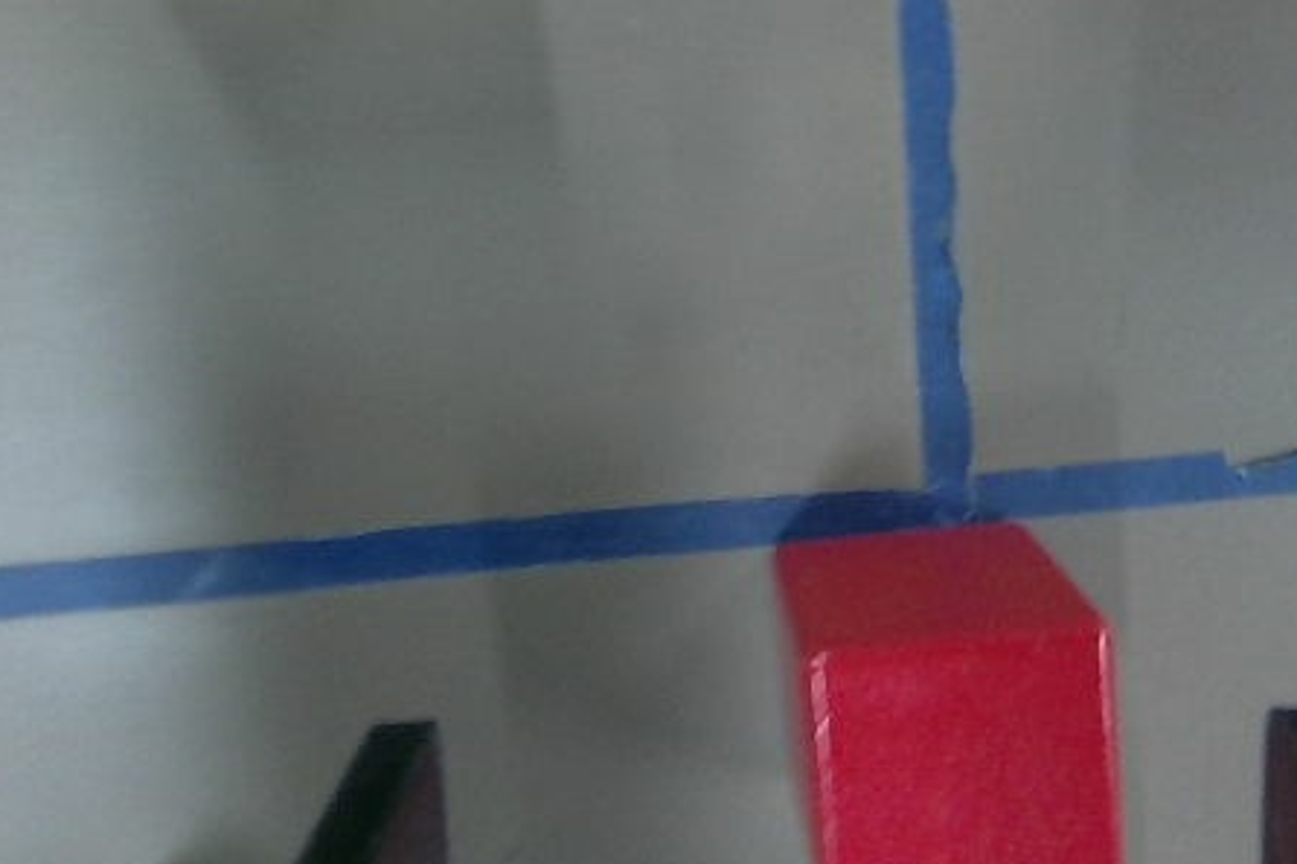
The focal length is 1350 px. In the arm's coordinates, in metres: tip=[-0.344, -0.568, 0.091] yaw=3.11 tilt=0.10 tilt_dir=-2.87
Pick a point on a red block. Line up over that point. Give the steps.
Red block: at (952, 661)
Where the gripper would land: (760, 528)
Error right in the image ≈ 0.024 m
Error up in the image ≈ -0.009 m
Image right, in the arm's axes = (cos(yaw), sin(yaw)) = (cos(3.11), sin(3.11)) = (-1.000, 0.032)
Image up, in the arm's axes = (-sin(yaw), cos(yaw)) = (-0.032, -1.000)
Move = error right × image right + error up × image up = 0.024 × (-1.000, 0.032) + (-0.009) × (-0.032, -1.000) = (-0.024, 0.010) m
New position = tip + move = (-0.344, -0.568) + (-0.024, 0.010) = (-0.368, -0.558) m
Distance to move = √((-0.024)² + 0.010²) = 0.026 m
Lined up to begin with (within 0.02 m)? 0.026 ≥ 0.02, so no
